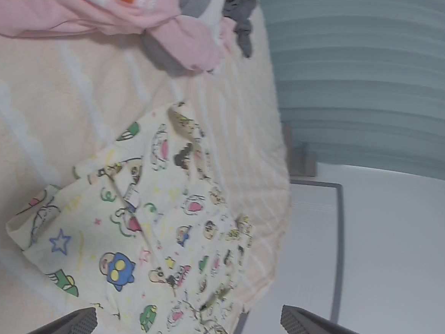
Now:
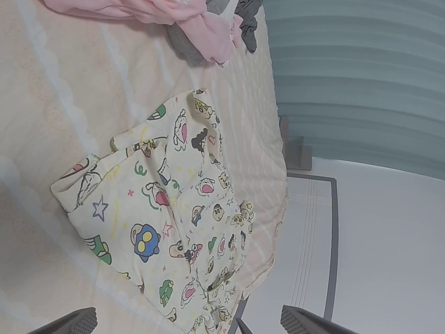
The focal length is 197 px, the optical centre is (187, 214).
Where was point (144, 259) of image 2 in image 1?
[119, 288]
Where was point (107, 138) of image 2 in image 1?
[69, 166]
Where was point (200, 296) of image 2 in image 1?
[190, 318]
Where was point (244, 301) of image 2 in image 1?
[245, 315]
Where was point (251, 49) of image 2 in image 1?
[247, 54]
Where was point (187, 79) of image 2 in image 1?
[167, 91]
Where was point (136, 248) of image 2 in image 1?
[109, 277]
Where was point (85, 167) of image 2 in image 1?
[41, 200]
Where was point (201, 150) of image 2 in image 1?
[185, 167]
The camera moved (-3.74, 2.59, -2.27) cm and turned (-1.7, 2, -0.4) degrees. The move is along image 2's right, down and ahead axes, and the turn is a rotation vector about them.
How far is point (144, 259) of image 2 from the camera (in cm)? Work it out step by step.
Match in image 1: (119, 288)
Lens distortion: too large to triangulate
Depth ≈ 24.7 cm
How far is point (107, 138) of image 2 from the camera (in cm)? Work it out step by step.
Match in image 1: (69, 166)
Lens distortion: too large to triangulate
Depth ≈ 18.7 cm
